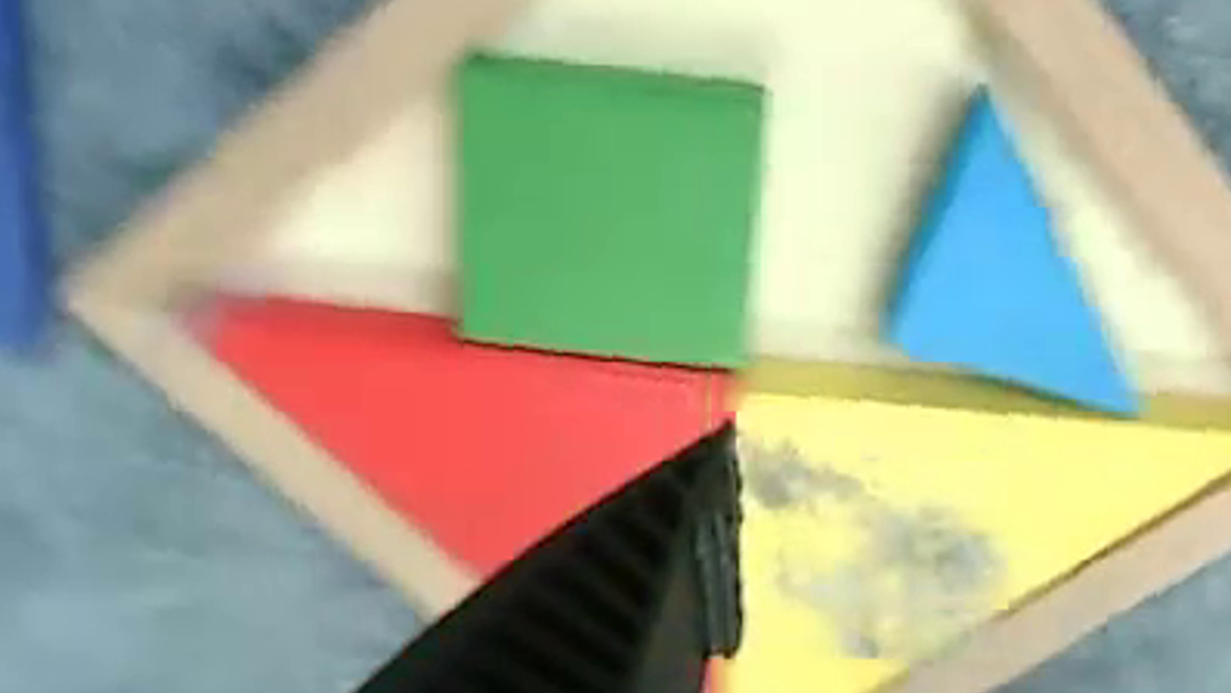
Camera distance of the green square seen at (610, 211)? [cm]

16.5 cm

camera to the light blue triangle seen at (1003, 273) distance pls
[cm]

16.7 cm

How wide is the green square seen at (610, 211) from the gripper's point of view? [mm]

36 mm

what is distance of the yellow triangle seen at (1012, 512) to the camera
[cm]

18.3 cm

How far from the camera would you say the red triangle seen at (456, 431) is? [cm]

17.9 cm

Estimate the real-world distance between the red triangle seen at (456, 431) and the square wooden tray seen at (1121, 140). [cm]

9.1 cm

